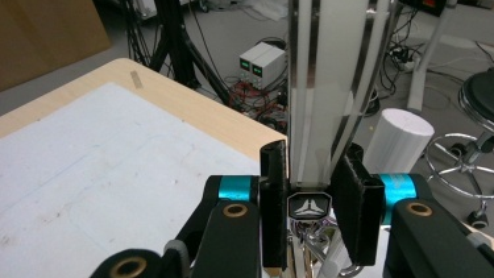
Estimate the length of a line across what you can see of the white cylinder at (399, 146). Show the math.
Physical size ≈ 1.9 cm
Edge pixels: (373, 135), (419, 155)
Size in pixels = √((419 - 373)² + (155 - 135)²) = 50 px
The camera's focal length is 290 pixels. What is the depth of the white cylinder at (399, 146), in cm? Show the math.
Depth = focal length × physical size / size in pixels = 290 × 1.9 / 50 = 11.0 cm
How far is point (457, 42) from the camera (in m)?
1.903
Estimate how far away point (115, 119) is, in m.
0.468
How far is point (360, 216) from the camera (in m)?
0.079
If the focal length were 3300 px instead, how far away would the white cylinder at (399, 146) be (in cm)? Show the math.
Depth = focal length × physical size / size in pixels = 3300 × 1.9 / 50 = 125.4 cm
